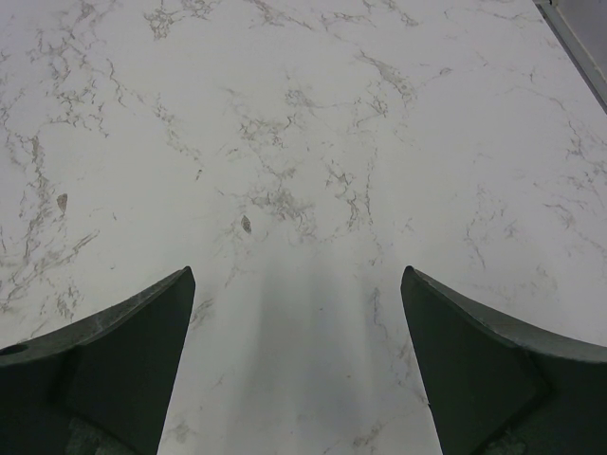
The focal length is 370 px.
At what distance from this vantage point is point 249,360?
19.7cm

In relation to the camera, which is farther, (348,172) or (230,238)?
(348,172)

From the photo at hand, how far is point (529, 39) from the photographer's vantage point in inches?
13.10

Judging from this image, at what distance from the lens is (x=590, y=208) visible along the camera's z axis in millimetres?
242

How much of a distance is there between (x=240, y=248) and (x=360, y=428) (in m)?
0.120

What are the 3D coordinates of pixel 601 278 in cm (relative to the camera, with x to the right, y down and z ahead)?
(17.8, 3.0, 21.8)

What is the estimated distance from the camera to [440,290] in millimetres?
118

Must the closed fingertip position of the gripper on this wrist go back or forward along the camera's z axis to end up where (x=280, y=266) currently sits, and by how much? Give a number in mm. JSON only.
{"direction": "forward", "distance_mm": 75}

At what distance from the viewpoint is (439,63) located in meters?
0.318

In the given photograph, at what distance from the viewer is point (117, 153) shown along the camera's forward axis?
0.891 feet

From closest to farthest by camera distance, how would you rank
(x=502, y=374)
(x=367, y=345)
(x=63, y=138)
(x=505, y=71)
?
(x=502, y=374) < (x=367, y=345) < (x=63, y=138) < (x=505, y=71)

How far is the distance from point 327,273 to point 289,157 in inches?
3.66

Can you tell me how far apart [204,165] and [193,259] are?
0.244 ft

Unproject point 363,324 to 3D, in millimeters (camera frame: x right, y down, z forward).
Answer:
(34, 53, 206)

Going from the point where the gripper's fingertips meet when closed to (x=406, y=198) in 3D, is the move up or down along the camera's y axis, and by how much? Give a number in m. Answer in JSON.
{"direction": "up", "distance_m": 0.041}

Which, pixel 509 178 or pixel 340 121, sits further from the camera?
pixel 340 121

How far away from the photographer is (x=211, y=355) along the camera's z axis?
19.8 cm

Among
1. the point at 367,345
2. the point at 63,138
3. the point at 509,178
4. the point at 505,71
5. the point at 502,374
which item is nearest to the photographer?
the point at 502,374

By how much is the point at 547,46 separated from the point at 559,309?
25.0cm

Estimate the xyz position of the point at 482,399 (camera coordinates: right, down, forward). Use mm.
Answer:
(42, 40, 86)

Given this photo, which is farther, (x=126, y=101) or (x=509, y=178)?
(x=126, y=101)

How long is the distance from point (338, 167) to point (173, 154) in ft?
0.395

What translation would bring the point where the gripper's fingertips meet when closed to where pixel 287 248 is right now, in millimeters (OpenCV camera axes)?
(-7, -8, 81)

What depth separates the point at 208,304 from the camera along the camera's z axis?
0.213m

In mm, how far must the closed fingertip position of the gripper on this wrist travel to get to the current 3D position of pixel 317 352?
68

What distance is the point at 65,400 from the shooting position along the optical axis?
0.229 feet

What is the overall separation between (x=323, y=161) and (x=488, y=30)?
0.726 feet
